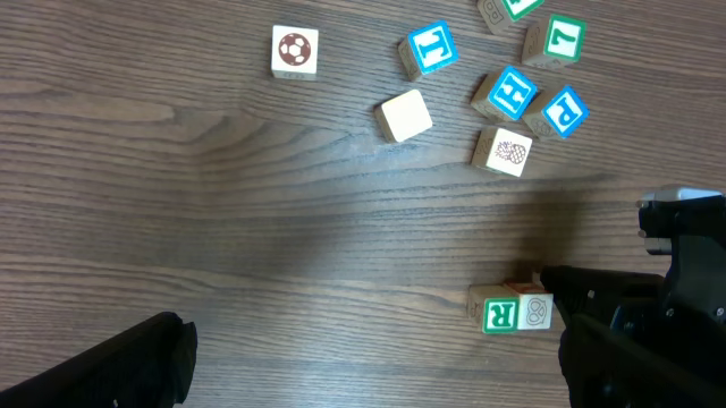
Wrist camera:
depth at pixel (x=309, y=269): 0.301 meters
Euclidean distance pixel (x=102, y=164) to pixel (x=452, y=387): 0.342 meters
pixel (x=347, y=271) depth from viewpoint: 0.305 meters
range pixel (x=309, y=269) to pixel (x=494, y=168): 0.166 meters
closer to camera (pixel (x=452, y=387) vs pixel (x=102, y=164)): Pixel (x=102, y=164)
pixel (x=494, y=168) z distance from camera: 0.279 meters
